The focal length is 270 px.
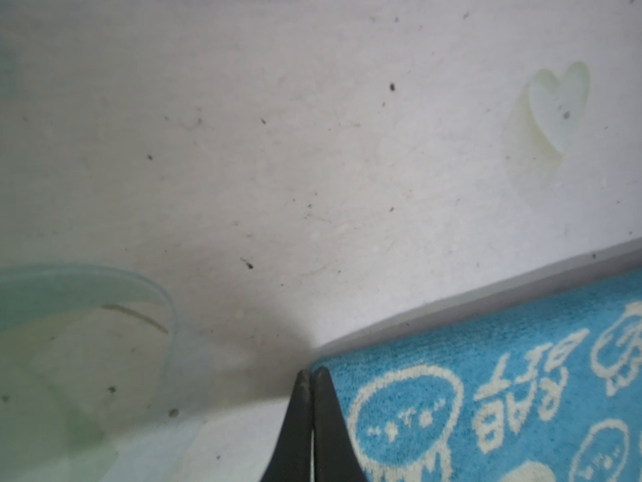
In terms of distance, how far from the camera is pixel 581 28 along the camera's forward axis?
0.107m

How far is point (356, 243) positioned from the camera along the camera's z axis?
0.314ft

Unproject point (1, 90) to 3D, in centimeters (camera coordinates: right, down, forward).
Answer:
(-7.6, -3.3, 6.1)

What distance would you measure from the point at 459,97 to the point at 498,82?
0.018 metres

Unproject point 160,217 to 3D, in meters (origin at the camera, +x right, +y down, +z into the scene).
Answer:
(-0.046, -0.006, 0.076)

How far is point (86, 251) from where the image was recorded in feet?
0.237

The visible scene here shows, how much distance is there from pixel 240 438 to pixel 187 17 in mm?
123

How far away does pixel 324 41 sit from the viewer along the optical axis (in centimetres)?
8.0

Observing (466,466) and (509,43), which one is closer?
(509,43)

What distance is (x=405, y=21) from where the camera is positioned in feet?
0.282

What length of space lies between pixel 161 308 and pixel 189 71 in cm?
6.4

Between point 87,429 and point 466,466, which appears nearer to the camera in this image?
point 87,429

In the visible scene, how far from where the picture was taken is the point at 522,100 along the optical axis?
0.345 feet

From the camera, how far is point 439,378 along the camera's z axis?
0.360 ft

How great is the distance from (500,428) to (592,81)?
0.145 m

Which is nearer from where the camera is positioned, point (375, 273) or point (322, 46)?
point (322, 46)

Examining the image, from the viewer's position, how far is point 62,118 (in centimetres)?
6.5

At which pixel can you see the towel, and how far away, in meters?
[523,397], 0.127 meters
